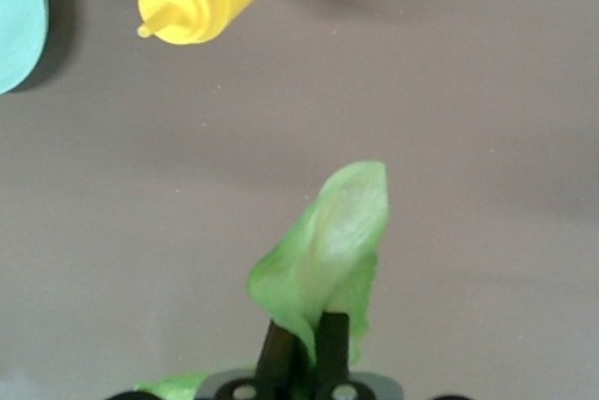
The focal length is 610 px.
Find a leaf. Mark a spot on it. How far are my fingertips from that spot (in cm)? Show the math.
Where the fingertips would meet: at (313, 349), depth ≈ 16.4 cm
Leaf: at (320, 270), depth ≈ 14.1 cm
Ahead = object depth − fingertip depth = 14.1 − 16.4 = -2.3 cm
Right of the fingertips ≈ 0.3 cm
Down from the fingertips ≈ -2.7 cm
Straight-line distance = √(ahead² + right² + down²) = √((-2.3)² + 0.3² + (-2.7)²) = 3.6 cm
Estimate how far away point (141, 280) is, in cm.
62.2
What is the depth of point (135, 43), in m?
0.486
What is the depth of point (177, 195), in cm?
55.7
